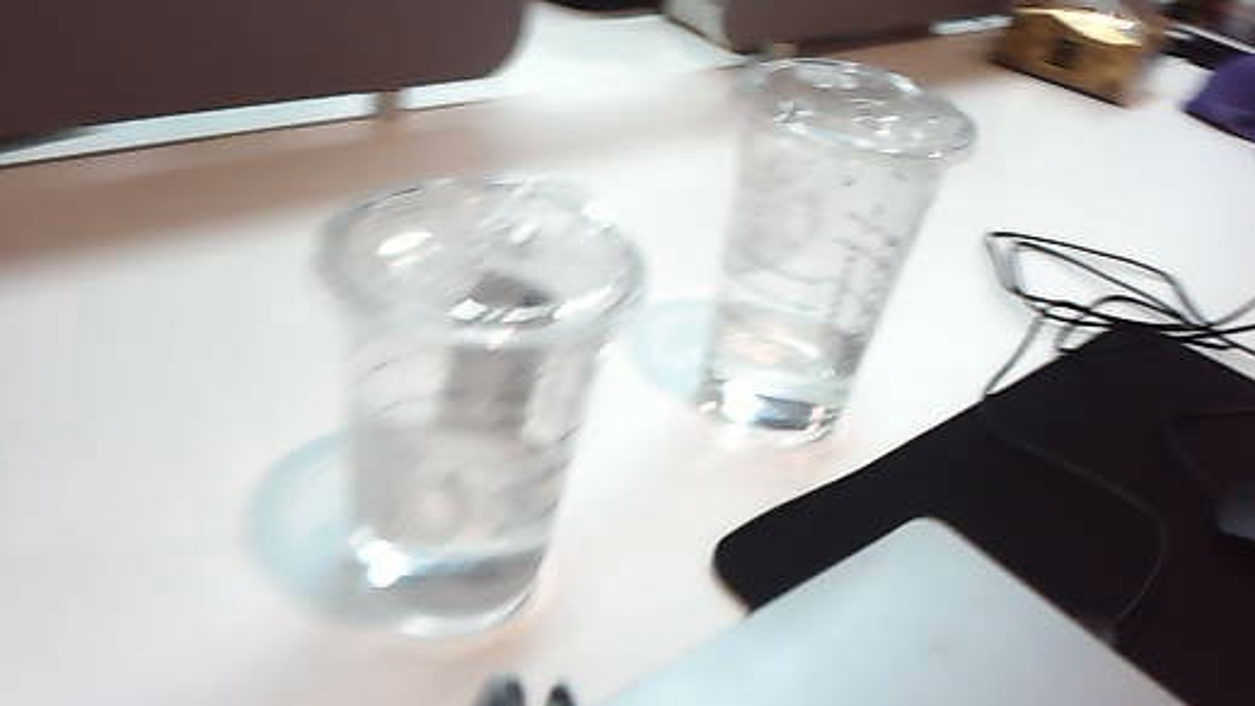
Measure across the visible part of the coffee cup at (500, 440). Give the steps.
Physical size: about 14.3 cm
Edges: (470, 178), (519, 601)
Size in pixels = sqrt((519 - 470)^2 + (601 - 178)^2) = 426 px
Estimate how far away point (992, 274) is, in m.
0.68
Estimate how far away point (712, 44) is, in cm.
102.6
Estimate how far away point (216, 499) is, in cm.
39.3
